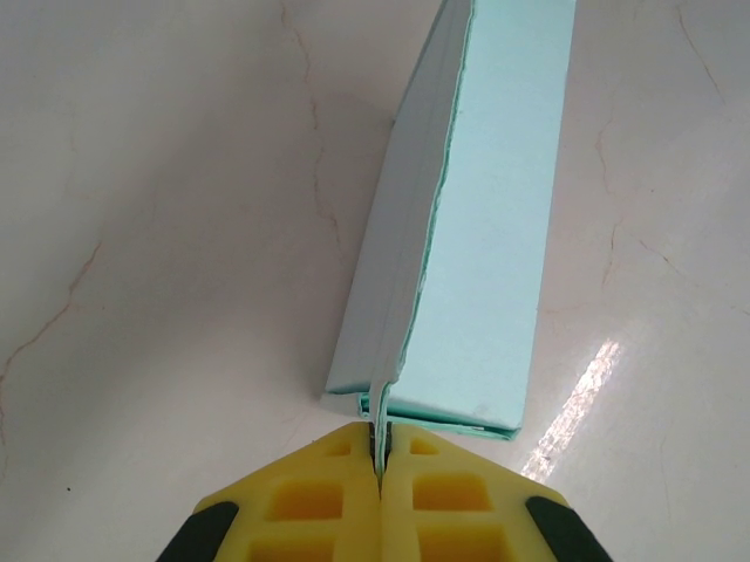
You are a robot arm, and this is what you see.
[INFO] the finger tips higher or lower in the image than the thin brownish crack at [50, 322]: lower
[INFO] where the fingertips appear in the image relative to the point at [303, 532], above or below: above
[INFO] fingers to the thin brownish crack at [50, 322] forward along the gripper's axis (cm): 10.0
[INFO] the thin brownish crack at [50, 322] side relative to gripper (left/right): left
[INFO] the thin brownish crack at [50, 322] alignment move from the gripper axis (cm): left: 14.3, down: 3.0
